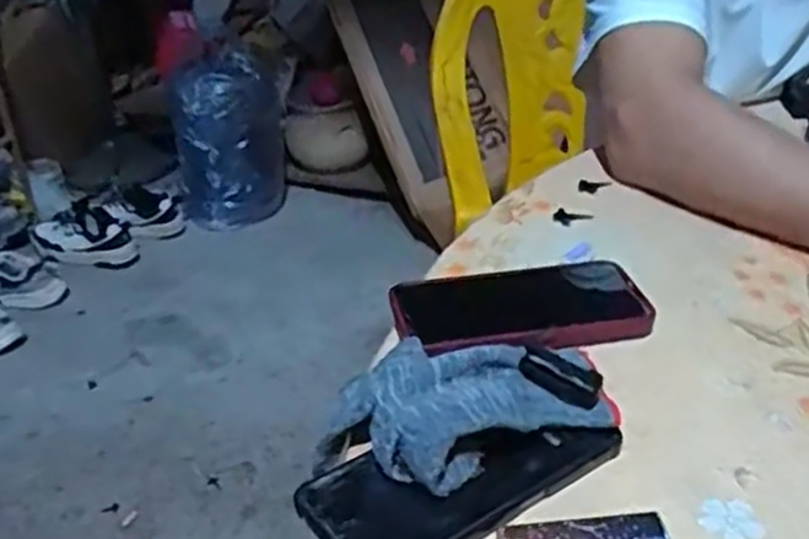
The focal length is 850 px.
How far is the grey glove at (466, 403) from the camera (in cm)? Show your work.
Opposite edges: (337, 406), (618, 425)
Real span ≈ 14.8 cm
Span in pixels = √((618 − 337)² + (425 − 406)²) = 282 px
Depth = focal length × real span / span in pixels = 850 × 14.8 / 282 = 44.6 cm
